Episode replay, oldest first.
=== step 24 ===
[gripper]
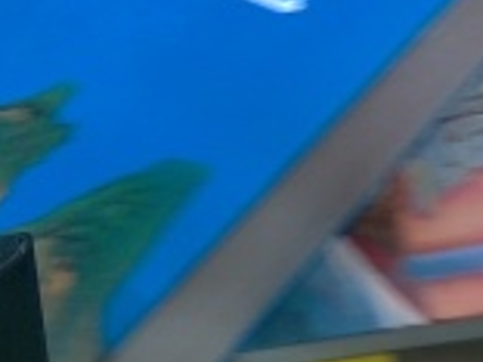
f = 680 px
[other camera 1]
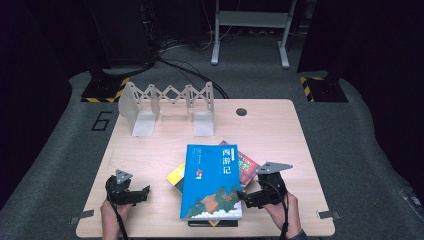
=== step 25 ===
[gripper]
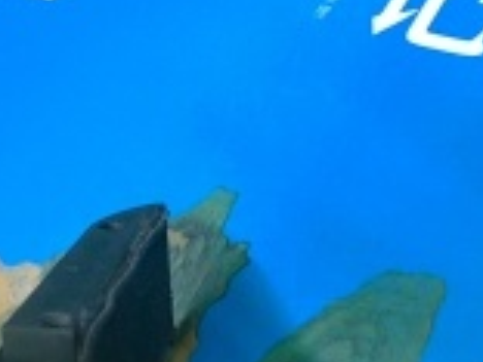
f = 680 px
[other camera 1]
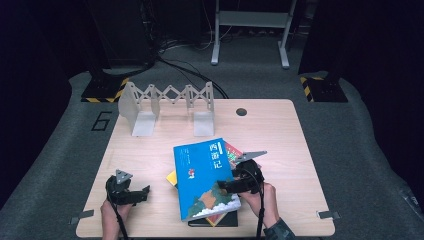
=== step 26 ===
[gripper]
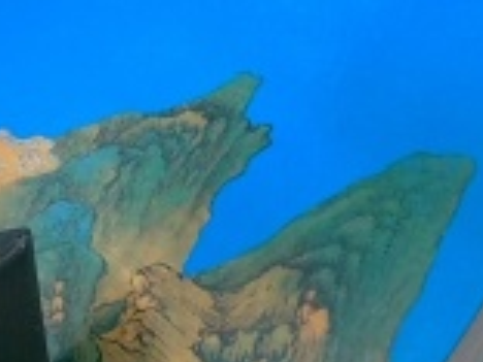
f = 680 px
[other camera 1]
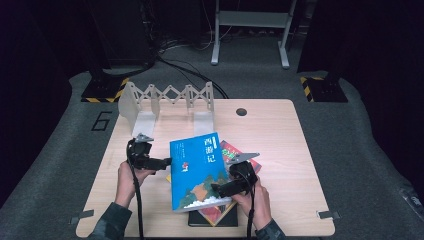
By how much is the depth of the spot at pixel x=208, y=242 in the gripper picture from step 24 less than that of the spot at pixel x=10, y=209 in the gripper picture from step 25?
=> 32 millimeters
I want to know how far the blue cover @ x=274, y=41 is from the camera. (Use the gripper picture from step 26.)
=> approximately 108 millimeters
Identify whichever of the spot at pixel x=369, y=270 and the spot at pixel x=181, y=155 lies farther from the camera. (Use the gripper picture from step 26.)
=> the spot at pixel x=181, y=155
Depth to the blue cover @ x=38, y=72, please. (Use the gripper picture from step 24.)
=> approximately 145 millimeters
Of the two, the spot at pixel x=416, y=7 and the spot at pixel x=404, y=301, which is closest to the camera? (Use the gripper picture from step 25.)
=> the spot at pixel x=404, y=301
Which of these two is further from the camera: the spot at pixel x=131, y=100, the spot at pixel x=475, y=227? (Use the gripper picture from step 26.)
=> the spot at pixel x=131, y=100
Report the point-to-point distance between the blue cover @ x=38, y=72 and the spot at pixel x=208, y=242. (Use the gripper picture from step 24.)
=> approximately 61 millimeters
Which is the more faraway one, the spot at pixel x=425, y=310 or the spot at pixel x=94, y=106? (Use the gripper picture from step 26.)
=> the spot at pixel x=94, y=106
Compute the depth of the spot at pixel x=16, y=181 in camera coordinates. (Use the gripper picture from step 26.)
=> approximately 110 millimeters
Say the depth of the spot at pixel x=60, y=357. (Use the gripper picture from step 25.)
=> approximately 66 millimeters
